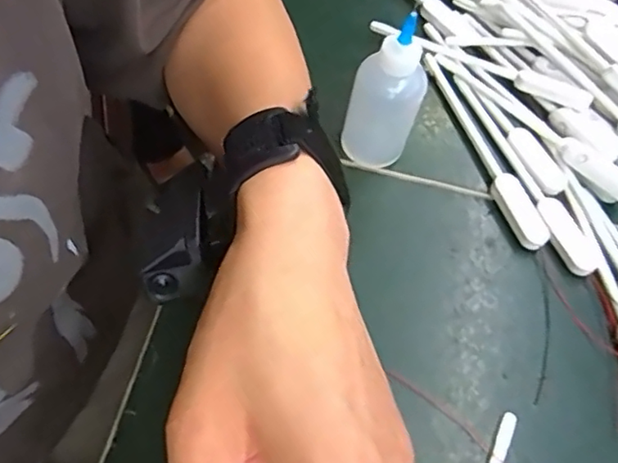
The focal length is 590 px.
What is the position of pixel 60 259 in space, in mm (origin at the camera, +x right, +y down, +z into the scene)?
(-126, 13, 292)

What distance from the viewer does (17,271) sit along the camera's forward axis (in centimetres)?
25.8

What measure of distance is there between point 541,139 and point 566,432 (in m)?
0.163

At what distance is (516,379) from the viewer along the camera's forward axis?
0.312m

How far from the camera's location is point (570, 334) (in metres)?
0.324

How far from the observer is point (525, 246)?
1.112 feet

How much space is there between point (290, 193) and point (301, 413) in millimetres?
78

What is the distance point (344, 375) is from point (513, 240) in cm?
19.6

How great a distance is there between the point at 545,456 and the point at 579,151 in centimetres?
16.6

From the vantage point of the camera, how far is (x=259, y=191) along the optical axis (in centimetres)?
21.1

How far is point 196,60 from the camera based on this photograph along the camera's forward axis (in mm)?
296

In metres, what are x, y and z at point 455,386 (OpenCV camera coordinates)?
(0.071, 0.074, 0.309)

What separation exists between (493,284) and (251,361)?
194mm

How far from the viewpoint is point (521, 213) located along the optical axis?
1.124 feet

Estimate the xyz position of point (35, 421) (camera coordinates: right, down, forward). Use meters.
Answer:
(-0.167, 0.113, 0.359)

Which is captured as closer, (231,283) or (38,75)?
(231,283)

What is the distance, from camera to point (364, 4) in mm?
430

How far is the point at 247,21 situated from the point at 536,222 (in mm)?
194

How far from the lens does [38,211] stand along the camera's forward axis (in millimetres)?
259
